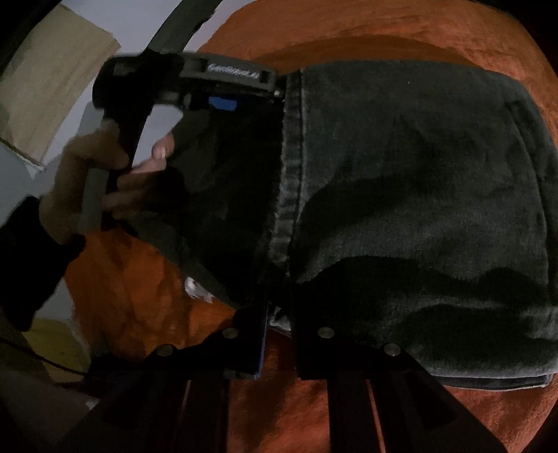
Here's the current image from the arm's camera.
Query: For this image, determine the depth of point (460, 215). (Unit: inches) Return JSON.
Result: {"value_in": 4.1}
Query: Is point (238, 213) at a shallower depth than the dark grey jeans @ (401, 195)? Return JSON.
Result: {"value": false}
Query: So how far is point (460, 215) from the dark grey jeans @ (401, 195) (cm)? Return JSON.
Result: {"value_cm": 4.6}
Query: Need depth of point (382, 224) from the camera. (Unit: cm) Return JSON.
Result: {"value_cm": 12.2}
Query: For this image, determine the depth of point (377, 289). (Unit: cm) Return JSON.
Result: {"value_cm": 11.9}
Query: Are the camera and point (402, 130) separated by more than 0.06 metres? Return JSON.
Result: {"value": true}
